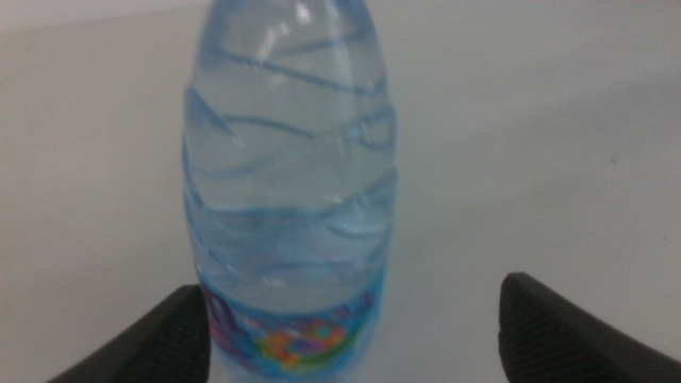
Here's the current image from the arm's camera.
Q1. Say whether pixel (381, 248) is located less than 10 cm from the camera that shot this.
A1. No

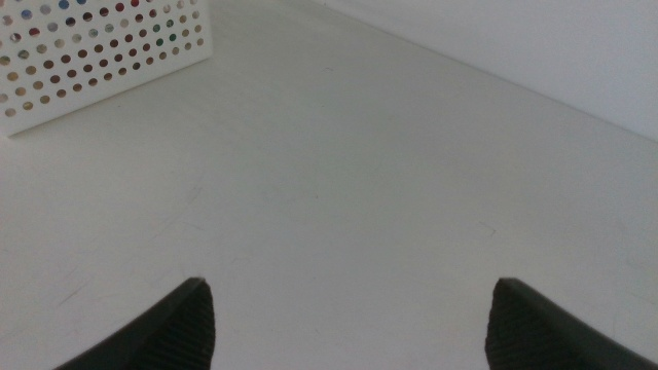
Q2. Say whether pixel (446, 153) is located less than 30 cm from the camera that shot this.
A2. No

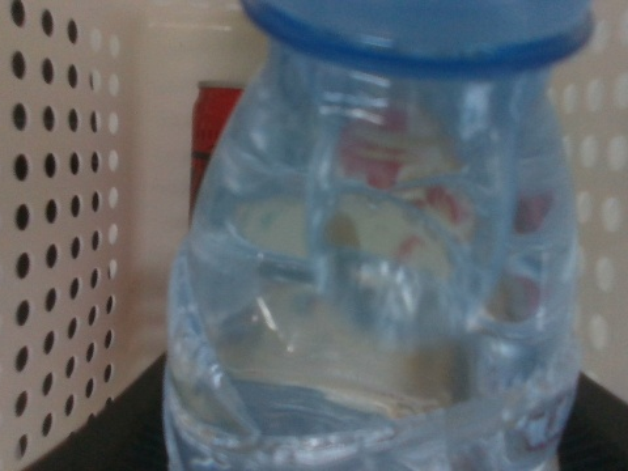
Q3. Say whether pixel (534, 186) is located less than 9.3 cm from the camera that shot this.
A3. No

